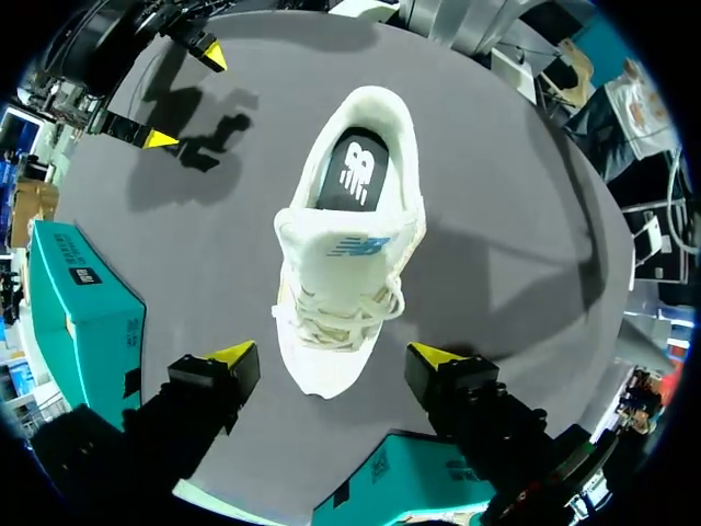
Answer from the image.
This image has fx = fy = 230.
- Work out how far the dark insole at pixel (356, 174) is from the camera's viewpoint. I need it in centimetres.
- 24.5 centimetres
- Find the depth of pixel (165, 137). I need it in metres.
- 0.149 metres
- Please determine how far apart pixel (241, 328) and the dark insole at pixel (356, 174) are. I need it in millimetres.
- 223 millimetres
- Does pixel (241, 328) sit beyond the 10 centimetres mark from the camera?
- Yes
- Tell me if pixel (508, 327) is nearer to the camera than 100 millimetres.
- No
